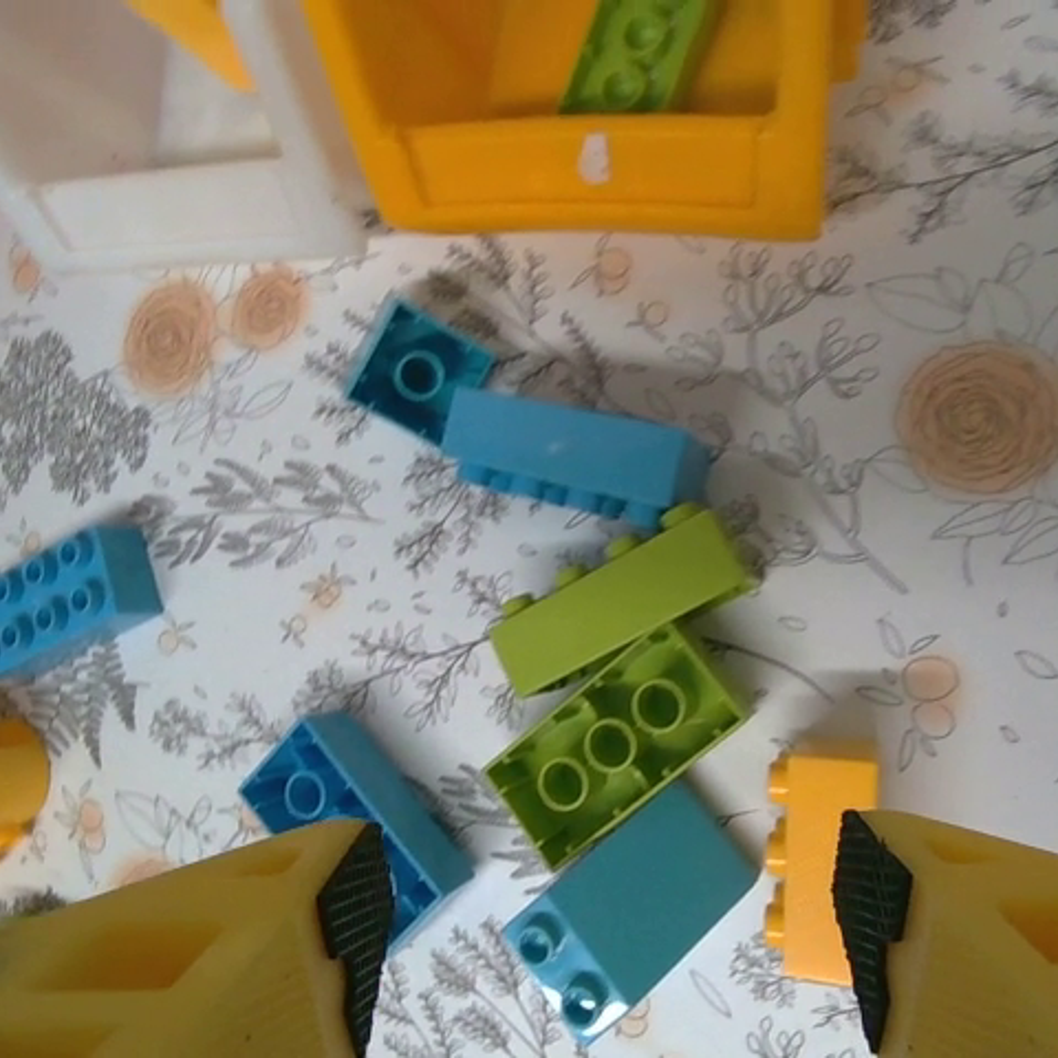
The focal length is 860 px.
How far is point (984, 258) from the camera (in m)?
0.215
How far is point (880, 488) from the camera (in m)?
0.218
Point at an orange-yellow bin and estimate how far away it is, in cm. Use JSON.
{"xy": [446, 87], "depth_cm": 24.0}
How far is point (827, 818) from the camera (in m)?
0.185
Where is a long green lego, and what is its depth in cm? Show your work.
Location: (662, 704)
Endpoints: (575, 694), (654, 791)
Size in pixels = √((654 - 575)² + (791 - 694)²) = 125 px
Real size ≈ 3.1 cm
Distance = focal length · real size / size in pixels = 860 · 3.1 / 125 = 21.3 cm
